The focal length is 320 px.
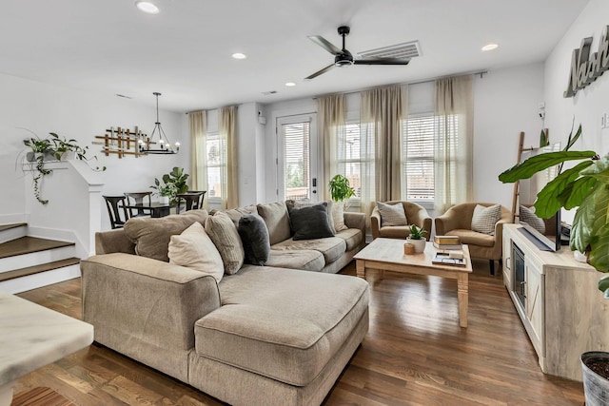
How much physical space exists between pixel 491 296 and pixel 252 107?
17.0ft

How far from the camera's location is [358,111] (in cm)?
561

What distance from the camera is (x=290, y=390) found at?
143 cm

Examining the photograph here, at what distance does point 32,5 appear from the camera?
9.27 feet

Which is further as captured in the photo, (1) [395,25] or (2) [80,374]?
(1) [395,25]

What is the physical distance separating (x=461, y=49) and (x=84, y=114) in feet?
19.6

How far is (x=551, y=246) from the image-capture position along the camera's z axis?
2.18 meters

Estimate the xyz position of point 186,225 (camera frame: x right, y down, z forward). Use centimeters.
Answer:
(-91, 18, 245)

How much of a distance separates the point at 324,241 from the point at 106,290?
7.09 ft

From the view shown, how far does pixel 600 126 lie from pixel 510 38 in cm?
164

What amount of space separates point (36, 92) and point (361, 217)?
533 centimetres

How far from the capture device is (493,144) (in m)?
4.71

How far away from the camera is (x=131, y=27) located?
323cm

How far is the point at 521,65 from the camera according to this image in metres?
4.48

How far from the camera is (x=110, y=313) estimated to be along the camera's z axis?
2.04 metres

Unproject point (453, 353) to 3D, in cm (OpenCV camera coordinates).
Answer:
(101, 102, 215)

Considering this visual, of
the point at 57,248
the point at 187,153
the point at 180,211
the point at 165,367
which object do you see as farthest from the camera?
the point at 187,153

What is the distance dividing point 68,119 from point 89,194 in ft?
7.09

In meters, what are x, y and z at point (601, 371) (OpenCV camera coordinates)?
(1.38, 0.78, 1.47)

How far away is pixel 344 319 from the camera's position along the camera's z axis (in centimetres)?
176

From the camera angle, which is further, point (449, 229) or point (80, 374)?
point (449, 229)

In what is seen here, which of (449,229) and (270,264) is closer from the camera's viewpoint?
(270,264)

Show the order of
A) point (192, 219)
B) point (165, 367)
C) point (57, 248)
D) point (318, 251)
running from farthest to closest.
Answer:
point (57, 248) → point (318, 251) → point (192, 219) → point (165, 367)
